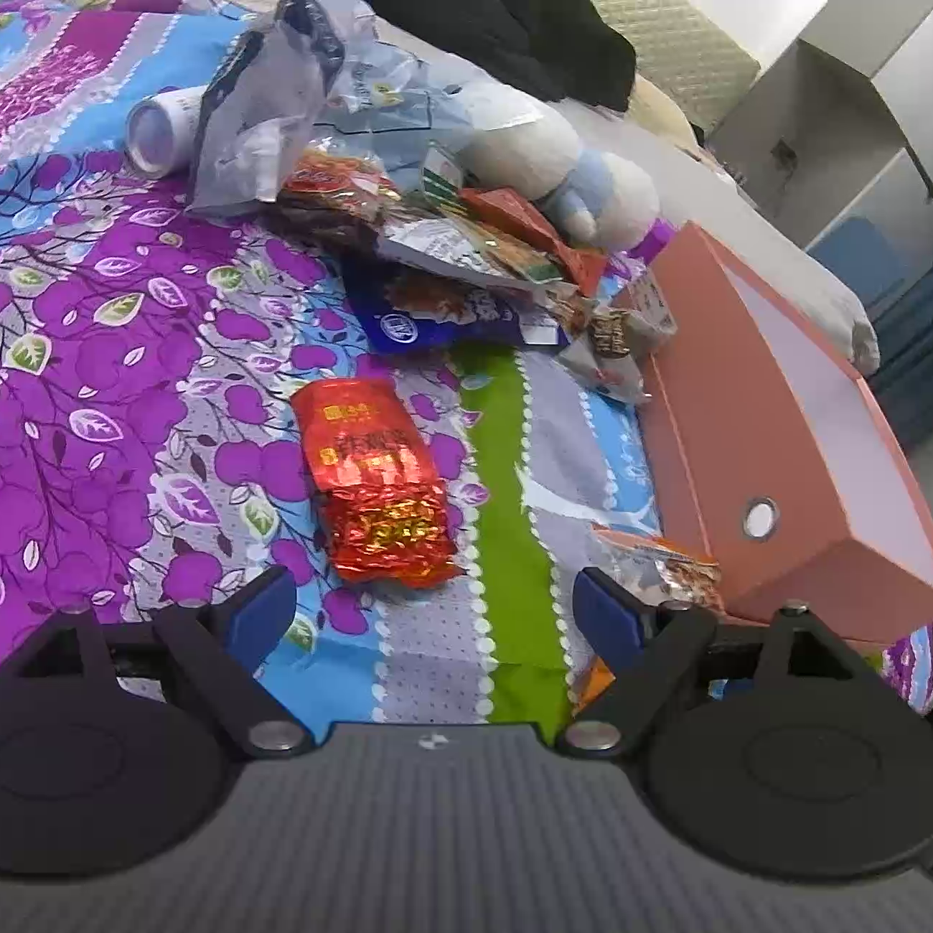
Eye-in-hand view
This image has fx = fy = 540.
required jaw opening for the red packet at x=379, y=484 (inches):
1.9
spatial distance the quilted headboard at x=686, y=53 to the red packet at x=379, y=484 (inches):
83.6
the red packet at x=379, y=484 vs the quilted headboard farther:
quilted headboard
